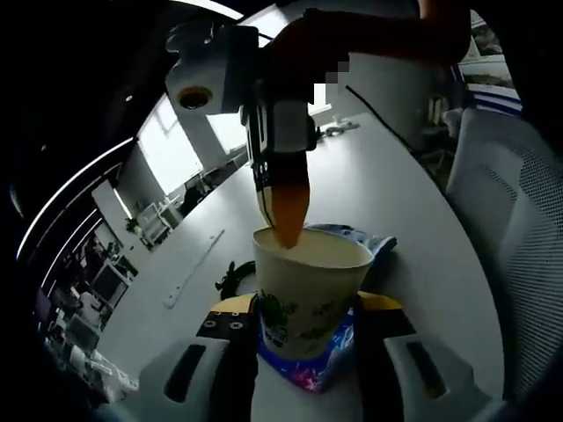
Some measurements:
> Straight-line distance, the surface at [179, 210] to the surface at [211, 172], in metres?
0.789 metres
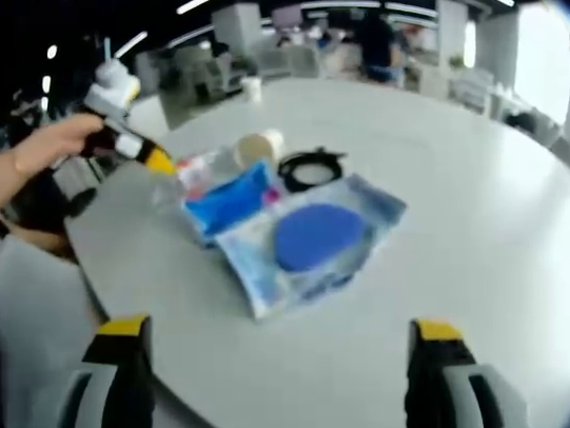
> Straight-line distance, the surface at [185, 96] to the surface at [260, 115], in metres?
4.511 metres
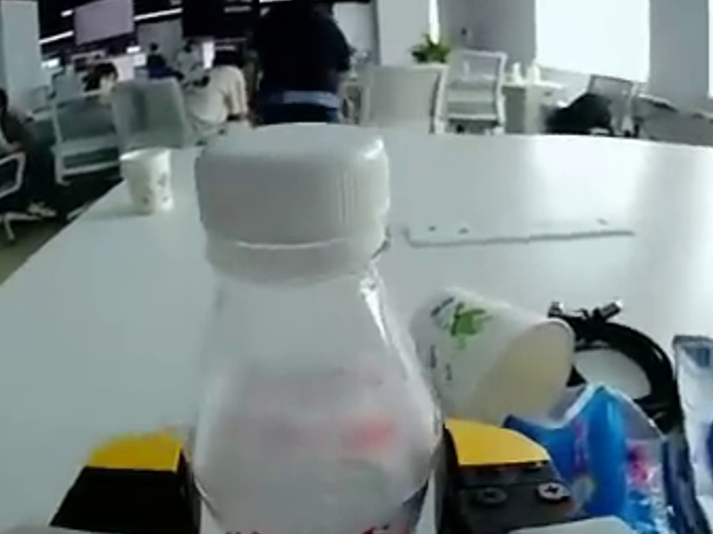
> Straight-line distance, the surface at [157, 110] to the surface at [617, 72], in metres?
3.290 metres
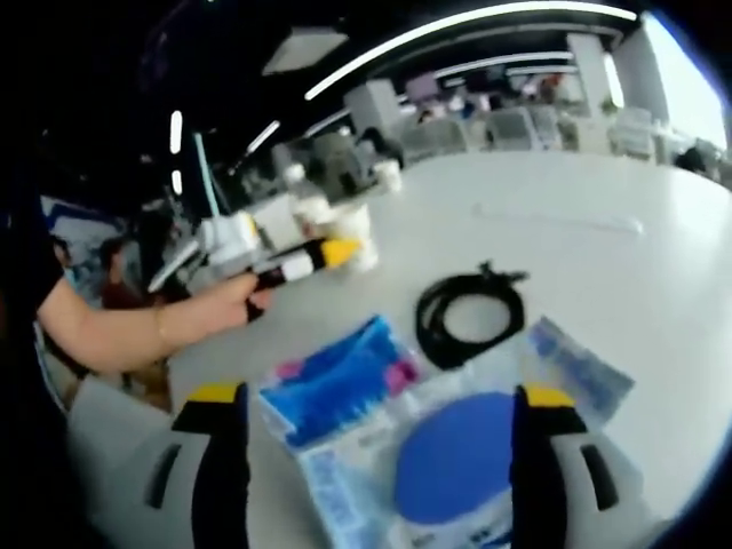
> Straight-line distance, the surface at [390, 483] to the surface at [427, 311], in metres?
0.163 metres
